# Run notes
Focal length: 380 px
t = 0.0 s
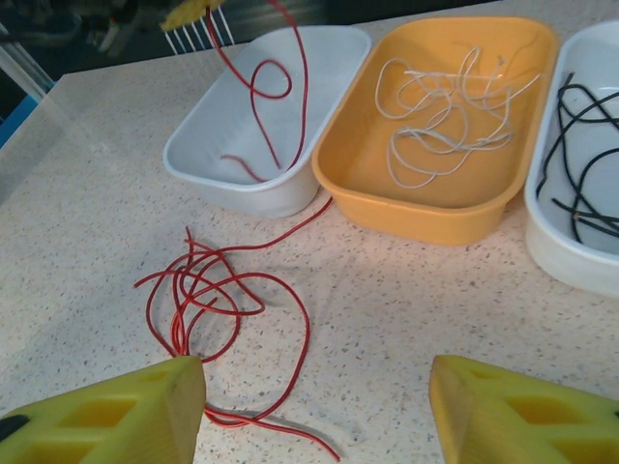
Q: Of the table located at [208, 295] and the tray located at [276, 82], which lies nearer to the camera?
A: table
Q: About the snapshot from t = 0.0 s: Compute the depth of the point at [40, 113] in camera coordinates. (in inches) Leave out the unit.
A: 25.7
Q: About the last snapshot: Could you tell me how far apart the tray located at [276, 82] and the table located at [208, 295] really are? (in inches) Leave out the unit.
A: 11.6
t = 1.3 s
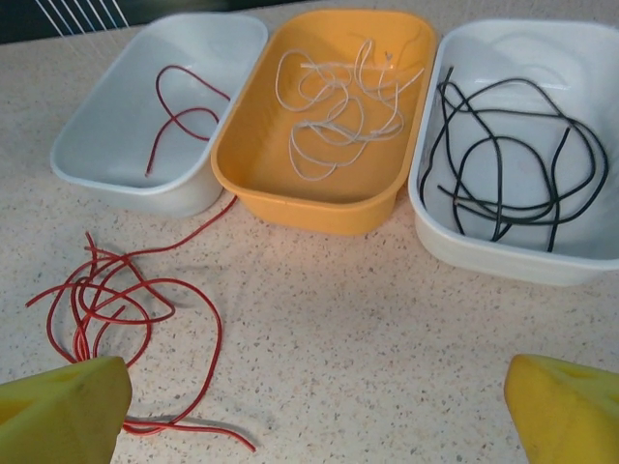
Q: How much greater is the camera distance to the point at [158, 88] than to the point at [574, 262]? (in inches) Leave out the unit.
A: 8.9
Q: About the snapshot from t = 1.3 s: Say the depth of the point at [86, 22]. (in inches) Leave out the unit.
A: 22.0
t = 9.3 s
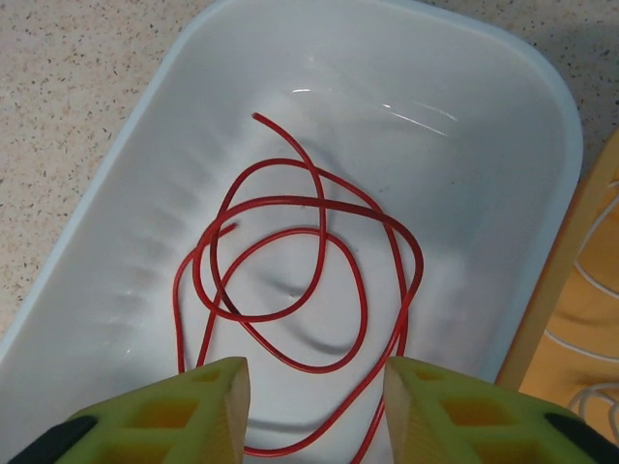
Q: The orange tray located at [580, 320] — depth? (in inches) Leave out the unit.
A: 6.4
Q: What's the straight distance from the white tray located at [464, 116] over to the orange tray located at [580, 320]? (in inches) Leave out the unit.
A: 4.1
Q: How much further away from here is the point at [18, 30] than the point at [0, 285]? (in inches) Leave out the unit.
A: 1.6
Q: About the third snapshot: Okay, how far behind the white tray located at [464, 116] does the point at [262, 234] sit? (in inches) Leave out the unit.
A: 1.2
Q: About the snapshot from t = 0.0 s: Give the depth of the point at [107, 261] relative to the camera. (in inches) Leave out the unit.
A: 16.0
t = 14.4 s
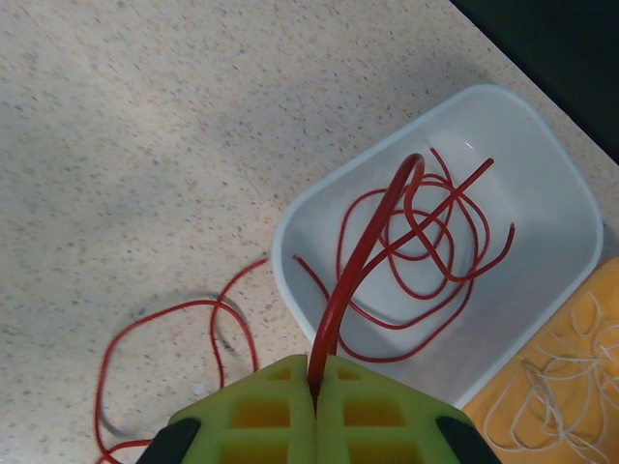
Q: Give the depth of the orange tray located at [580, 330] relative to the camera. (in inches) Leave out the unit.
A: 13.3
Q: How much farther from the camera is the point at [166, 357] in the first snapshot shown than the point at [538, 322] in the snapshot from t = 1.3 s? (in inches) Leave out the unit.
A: 1.9
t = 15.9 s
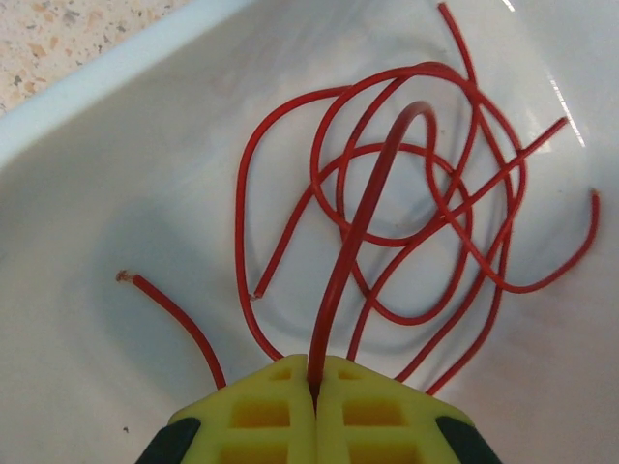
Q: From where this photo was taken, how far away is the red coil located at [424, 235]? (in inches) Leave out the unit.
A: 6.1
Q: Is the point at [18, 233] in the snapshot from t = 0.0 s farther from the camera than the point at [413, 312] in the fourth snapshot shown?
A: Yes
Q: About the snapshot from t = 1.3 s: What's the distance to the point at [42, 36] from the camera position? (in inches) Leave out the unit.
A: 22.8
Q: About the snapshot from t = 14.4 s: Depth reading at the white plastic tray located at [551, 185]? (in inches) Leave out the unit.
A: 12.1
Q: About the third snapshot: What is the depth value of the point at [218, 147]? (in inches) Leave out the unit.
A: 7.9
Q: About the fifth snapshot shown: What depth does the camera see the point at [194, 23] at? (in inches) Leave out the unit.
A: 2.5
